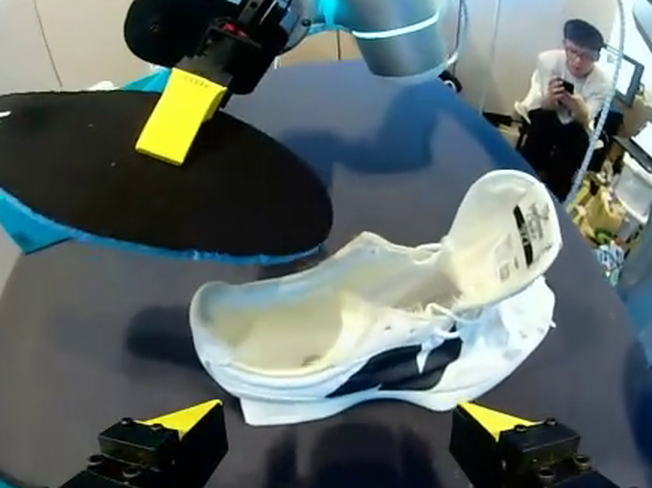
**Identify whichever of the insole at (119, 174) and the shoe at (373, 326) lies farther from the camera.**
The shoe

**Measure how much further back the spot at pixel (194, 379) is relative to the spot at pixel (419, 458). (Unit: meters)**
0.058 m

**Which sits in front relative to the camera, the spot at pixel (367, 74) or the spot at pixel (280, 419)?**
The spot at pixel (280, 419)

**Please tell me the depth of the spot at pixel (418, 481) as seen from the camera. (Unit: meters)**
0.182 m

